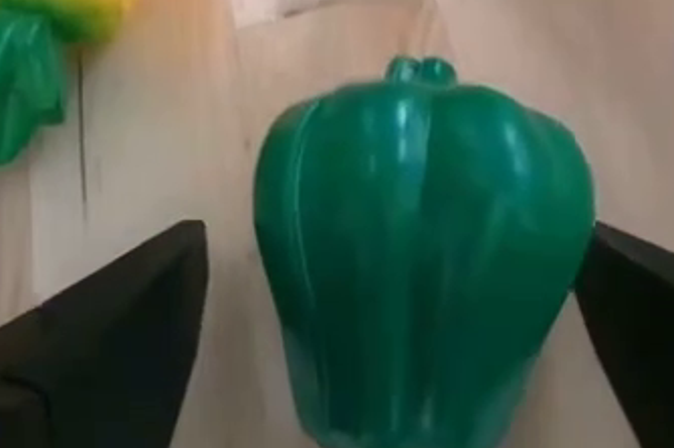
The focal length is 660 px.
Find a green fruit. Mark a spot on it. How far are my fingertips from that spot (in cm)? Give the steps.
Where the fingertips would meet: pixel (408, 248), depth ≈ 10.9 cm
Green fruit: pixel (426, 202), depth ≈ 8.0 cm
Ahead = object depth - fingertip depth = 8.0 - 10.9 = -2.9 cm
Right of the fingertips ≈ -0.1 cm
Down from the fingertips ≈ -1.0 cm
Straight-line distance = √(ahead² + right² + down²) = √((-2.9)² + (-0.1)² + (-1.0)²) = 3.1 cm
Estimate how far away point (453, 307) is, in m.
0.081
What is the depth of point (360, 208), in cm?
8.0
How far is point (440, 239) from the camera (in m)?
0.080
